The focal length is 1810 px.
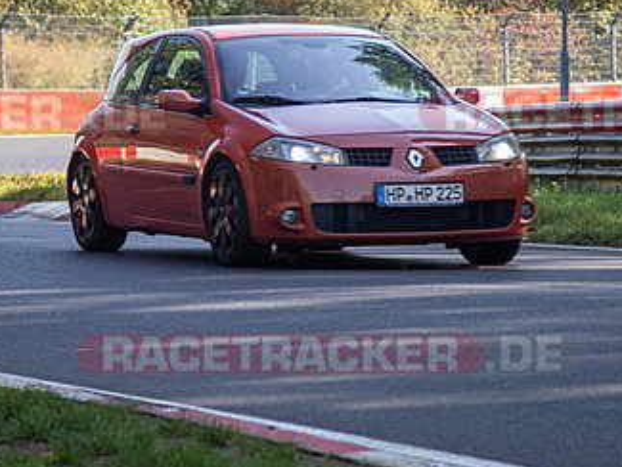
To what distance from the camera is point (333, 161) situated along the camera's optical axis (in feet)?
37.1

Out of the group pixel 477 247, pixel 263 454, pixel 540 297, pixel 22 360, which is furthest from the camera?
pixel 477 247

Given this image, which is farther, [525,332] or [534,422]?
[525,332]

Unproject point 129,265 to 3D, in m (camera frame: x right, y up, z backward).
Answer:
(-1.27, -0.22, -12.69)

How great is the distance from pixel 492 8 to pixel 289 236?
5922cm

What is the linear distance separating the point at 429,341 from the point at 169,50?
5.57m

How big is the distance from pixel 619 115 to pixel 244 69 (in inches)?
255

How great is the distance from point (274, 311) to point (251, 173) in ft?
7.14

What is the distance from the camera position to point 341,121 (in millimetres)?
11597

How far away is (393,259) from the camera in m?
12.6

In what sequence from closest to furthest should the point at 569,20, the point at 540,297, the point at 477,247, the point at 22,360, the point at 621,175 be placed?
the point at 22,360
the point at 540,297
the point at 477,247
the point at 621,175
the point at 569,20

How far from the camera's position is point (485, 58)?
44.2 m

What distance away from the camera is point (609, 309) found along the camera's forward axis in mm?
9449

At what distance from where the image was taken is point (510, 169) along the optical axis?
1168 cm

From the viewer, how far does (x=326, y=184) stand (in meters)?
11.3

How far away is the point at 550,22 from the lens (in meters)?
44.4

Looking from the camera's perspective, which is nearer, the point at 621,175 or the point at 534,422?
the point at 534,422

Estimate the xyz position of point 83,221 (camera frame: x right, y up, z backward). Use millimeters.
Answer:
(-1758, 97, -13988)

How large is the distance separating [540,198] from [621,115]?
1.96m

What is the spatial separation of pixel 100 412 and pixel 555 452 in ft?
5.55

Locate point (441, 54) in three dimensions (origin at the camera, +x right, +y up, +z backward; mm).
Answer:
(3196, 4393, -44280)

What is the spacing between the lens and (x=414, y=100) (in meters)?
12.4

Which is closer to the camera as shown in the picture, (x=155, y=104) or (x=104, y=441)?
(x=104, y=441)
